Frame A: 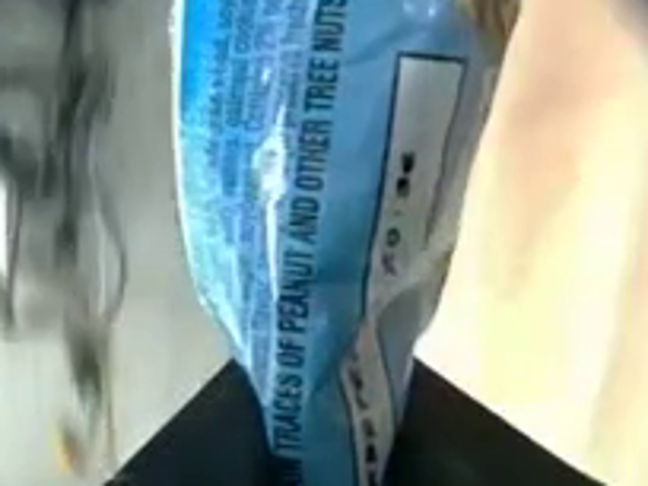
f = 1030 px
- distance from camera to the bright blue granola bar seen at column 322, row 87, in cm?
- Approximately 7 centimetres.
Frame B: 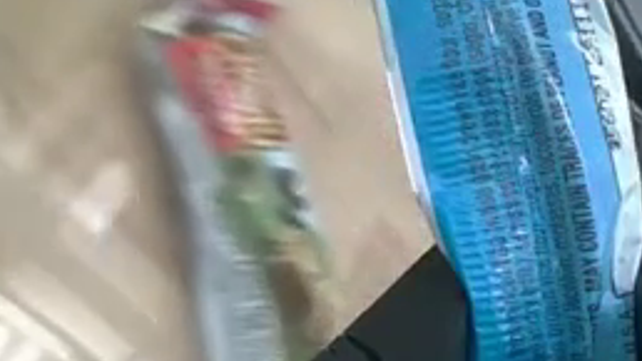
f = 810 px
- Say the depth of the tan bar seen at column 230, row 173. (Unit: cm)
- Approximately 23 centimetres.
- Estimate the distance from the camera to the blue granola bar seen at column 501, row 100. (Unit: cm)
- Approximately 9 centimetres.
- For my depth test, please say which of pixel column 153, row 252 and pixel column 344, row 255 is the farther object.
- Pixel column 344, row 255.
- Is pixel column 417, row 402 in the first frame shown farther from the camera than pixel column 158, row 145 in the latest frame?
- No.
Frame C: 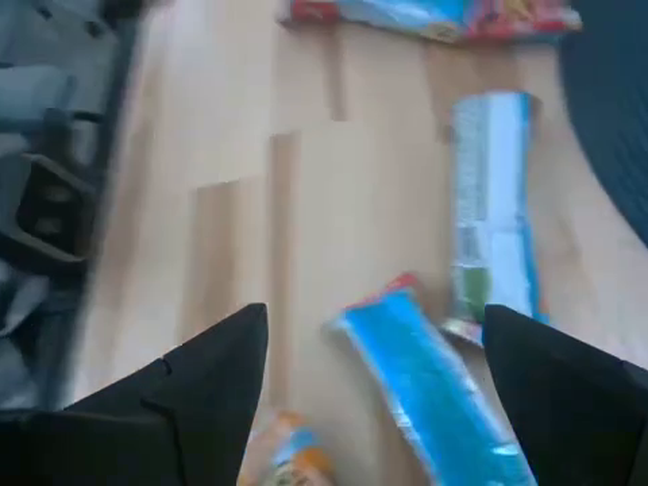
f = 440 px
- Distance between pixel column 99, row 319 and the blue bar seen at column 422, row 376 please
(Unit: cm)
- Approximately 16 centimetres.
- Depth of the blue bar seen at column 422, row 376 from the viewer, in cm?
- Approximately 15 centimetres.
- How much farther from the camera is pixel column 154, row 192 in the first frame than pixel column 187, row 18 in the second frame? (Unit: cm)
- 247 centimetres.
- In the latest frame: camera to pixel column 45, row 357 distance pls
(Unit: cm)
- Approximately 21 centimetres.
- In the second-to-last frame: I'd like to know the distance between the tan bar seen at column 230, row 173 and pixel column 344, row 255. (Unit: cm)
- Approximately 5 centimetres.
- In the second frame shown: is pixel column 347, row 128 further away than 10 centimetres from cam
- Yes.
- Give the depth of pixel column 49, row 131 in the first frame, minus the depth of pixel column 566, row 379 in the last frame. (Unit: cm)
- 314 centimetres.
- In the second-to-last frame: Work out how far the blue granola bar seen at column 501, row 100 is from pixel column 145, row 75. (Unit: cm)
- Approximately 15 centimetres.
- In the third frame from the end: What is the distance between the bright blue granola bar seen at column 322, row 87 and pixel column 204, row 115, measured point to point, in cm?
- Approximately 1 centimetre.
